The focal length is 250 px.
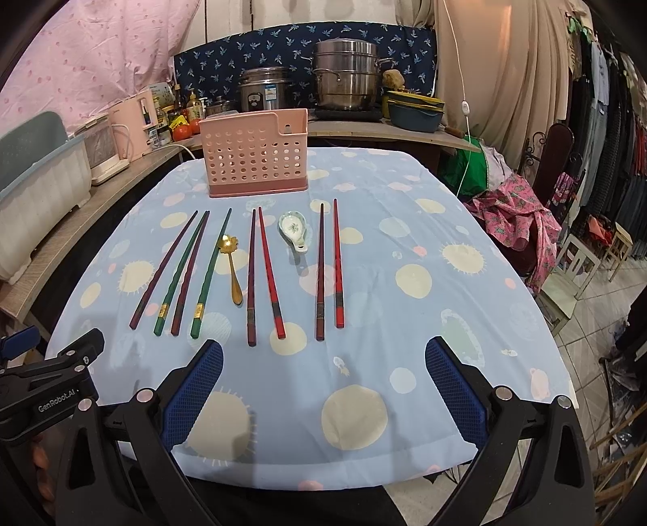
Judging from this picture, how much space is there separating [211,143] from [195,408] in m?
0.413

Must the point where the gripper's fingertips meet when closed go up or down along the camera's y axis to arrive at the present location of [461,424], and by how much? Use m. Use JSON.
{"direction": "down", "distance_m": 0.020}

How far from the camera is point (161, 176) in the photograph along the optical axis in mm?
597

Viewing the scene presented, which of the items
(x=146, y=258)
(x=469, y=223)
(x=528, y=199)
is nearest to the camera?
(x=146, y=258)

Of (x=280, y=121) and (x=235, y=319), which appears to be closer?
(x=235, y=319)

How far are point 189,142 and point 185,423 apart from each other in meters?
0.917

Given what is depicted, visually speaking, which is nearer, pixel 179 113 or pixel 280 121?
pixel 280 121

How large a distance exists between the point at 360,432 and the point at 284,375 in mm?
78

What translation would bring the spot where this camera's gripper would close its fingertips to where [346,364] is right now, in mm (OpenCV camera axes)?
(17, 42, 73)

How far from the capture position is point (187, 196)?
0.426m

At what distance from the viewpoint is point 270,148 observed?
37.5 centimetres

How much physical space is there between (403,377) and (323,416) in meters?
0.074

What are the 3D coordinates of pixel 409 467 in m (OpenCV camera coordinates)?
(0.062, 0.145, 0.136)

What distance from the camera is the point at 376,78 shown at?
31.17 inches

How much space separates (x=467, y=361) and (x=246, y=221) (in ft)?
1.121

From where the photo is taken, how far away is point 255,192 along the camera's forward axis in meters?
0.421

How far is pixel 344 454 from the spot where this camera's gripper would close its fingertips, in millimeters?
99

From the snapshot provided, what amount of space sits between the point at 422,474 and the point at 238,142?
18.92 inches

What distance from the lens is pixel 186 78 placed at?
94.6 cm

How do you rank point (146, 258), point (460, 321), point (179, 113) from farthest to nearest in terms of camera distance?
point (179, 113) > point (146, 258) > point (460, 321)

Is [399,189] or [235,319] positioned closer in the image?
[235,319]

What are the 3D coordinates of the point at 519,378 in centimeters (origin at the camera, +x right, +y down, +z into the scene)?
(19.4, 10.6, 17.7)

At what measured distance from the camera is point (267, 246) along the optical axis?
0.315m

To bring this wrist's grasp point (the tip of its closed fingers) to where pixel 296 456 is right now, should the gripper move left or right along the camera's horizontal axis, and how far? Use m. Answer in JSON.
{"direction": "left", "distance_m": 0.022}

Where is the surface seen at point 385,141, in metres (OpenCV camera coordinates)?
(0.215, -0.467, 0.790)

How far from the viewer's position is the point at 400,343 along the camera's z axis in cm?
21.8

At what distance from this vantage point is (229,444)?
148mm
